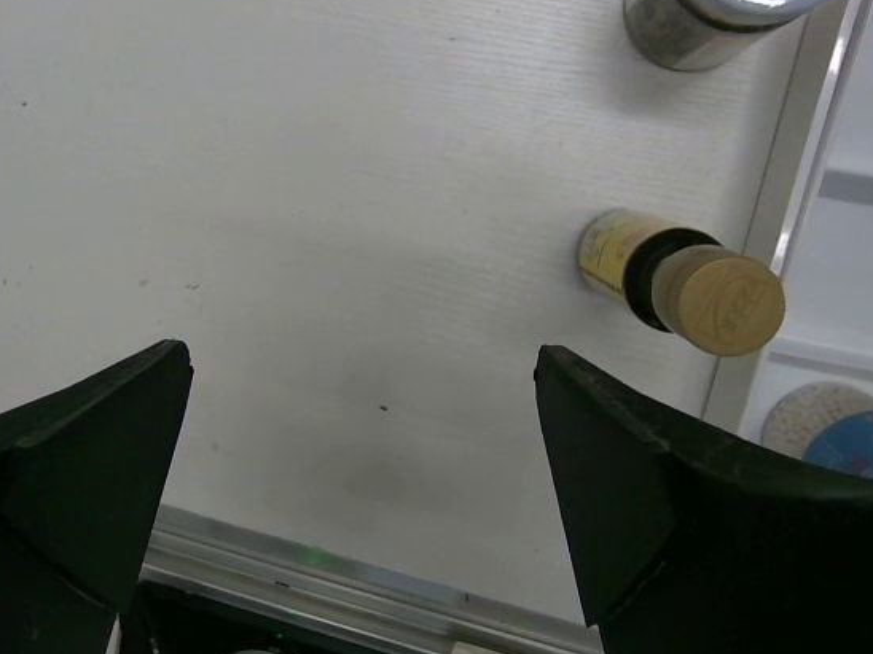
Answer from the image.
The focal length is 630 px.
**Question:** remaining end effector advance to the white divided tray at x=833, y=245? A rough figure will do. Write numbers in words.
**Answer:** Twelve centimetres

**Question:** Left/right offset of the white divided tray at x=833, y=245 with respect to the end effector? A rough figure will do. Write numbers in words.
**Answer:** Twenty-two centimetres to the right

